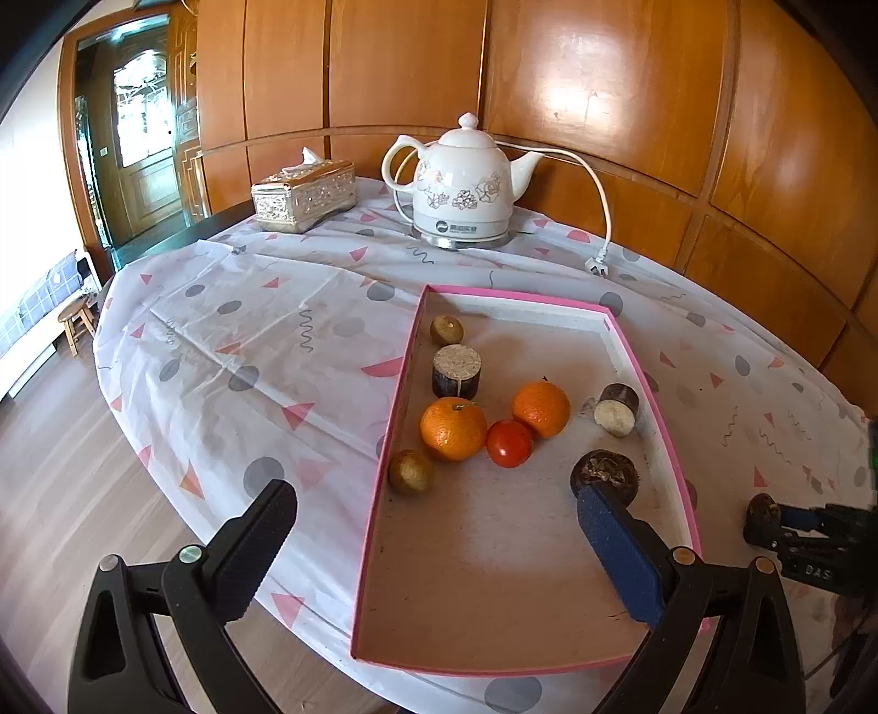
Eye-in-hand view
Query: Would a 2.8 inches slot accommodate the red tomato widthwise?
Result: Yep
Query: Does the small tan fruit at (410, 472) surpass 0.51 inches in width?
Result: Yep
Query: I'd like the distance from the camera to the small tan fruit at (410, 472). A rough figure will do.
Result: Depth: 7 inches.
